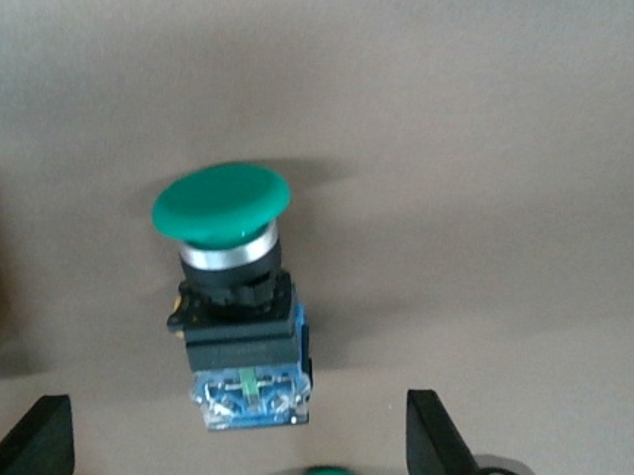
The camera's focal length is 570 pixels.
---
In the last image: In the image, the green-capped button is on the left.
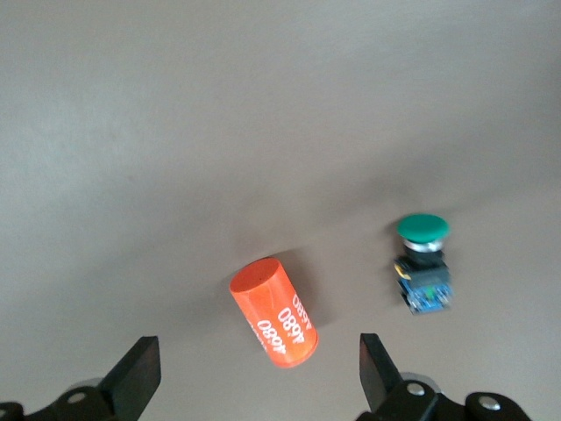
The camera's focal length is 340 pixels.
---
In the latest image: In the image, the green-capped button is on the right.
